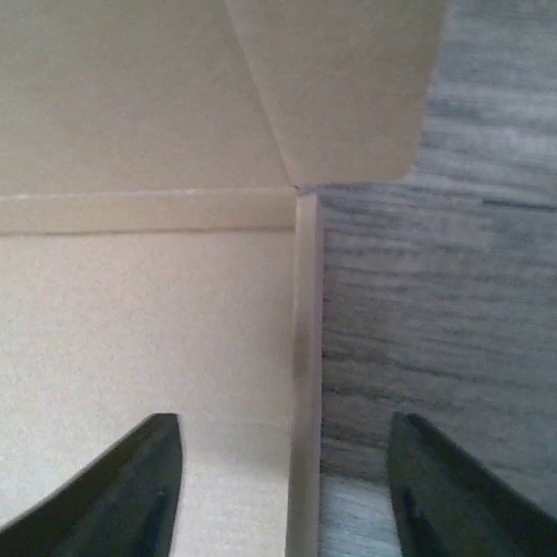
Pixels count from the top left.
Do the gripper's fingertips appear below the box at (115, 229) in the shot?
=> Yes.
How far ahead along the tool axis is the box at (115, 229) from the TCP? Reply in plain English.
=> Estimated 7.8 cm.
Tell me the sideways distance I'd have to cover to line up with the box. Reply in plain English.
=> About 5.9 cm left.
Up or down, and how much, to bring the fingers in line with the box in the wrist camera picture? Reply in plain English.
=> Jog 2.0 cm up.
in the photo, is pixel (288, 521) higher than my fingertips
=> No.
